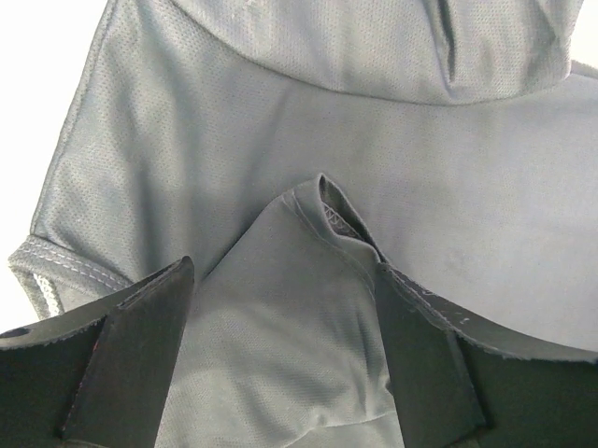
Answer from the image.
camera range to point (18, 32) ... 4.9 inches.
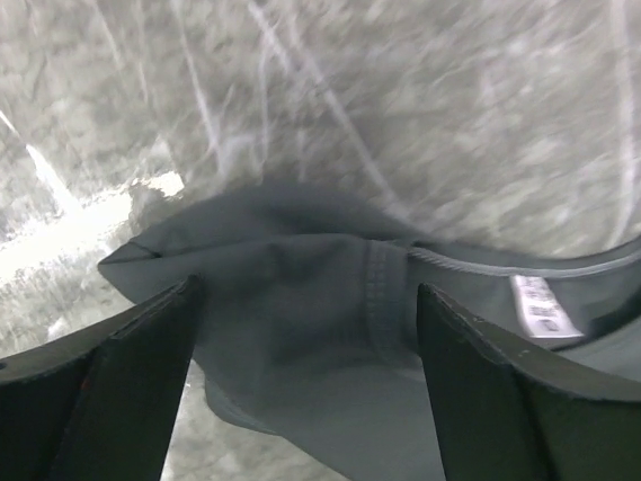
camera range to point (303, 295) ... 6.6 inches.
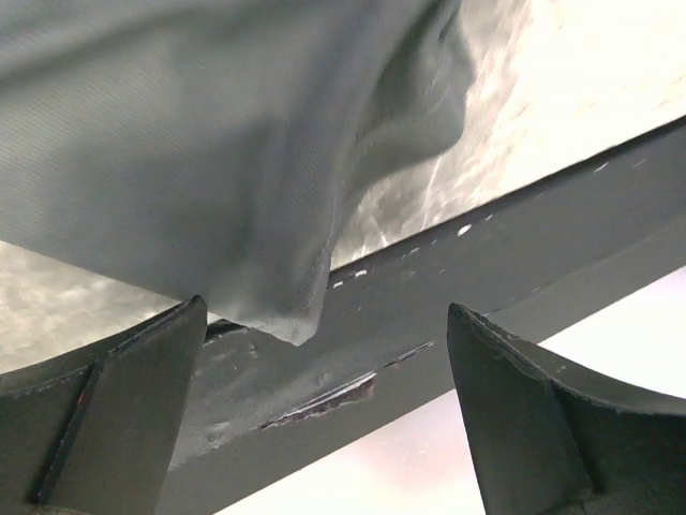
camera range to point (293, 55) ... 5.0 inches.
